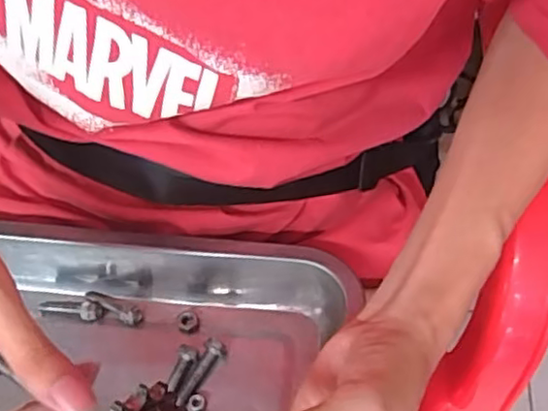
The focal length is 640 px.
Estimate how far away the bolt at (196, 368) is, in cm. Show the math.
Edges: (220, 341), (176, 404)
True size ≈ 4.6 cm
Size in pixels = √((220 - 176)² + (404 - 341)²) = 77 px
Depth = focal length · true size / size in pixels = 640 · 4.6 / 77 = 38.2 cm
